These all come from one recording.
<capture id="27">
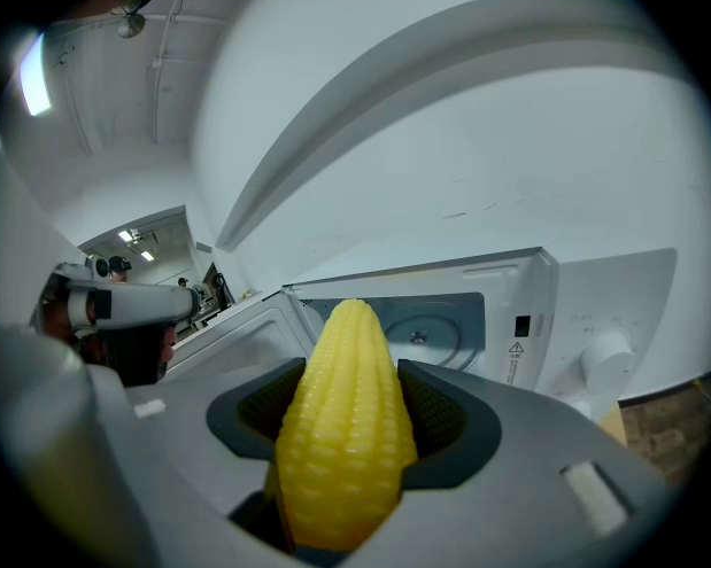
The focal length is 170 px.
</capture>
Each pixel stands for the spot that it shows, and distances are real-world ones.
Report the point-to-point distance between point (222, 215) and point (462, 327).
182 cm

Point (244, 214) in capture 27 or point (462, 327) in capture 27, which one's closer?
Point (462, 327) in capture 27

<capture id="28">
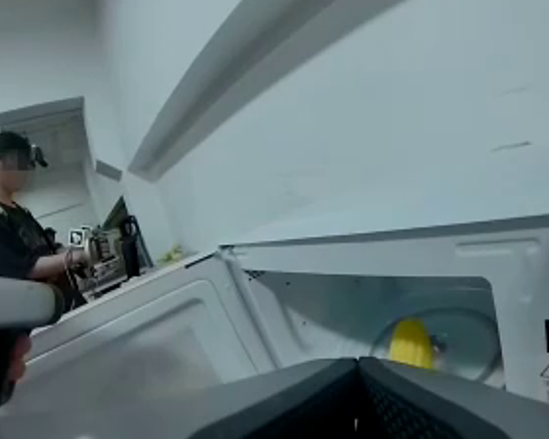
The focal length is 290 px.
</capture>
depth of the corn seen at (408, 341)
30 cm

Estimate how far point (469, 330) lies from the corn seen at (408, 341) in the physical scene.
10 cm

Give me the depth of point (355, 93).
67 cm

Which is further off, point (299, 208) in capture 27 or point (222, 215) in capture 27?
Point (222, 215) in capture 27

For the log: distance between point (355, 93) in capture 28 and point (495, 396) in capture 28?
72 cm

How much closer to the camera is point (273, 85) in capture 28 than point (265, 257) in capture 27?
44 cm

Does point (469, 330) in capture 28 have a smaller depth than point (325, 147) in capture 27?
Yes

